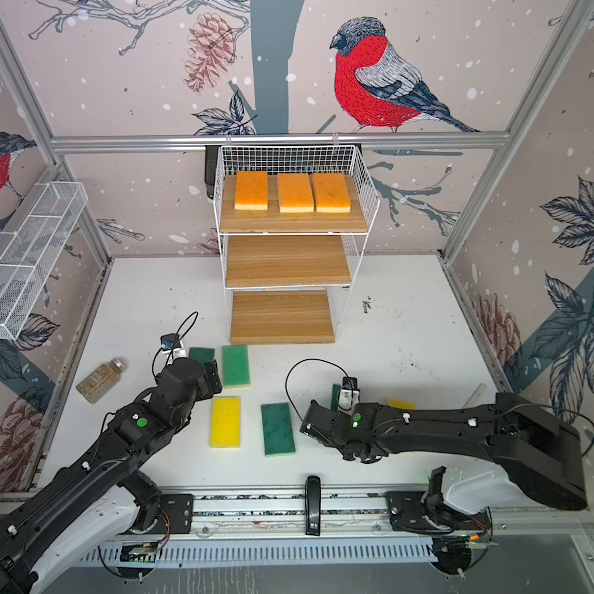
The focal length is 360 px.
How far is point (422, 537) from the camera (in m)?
0.721
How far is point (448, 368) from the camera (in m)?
0.963
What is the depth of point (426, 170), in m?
1.037
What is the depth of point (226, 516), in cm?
75.2
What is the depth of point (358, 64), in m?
0.844
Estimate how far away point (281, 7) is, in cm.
76.2
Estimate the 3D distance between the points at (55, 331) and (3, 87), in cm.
60.2
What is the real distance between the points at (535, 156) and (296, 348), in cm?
82.0
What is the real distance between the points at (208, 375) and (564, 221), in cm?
82.6
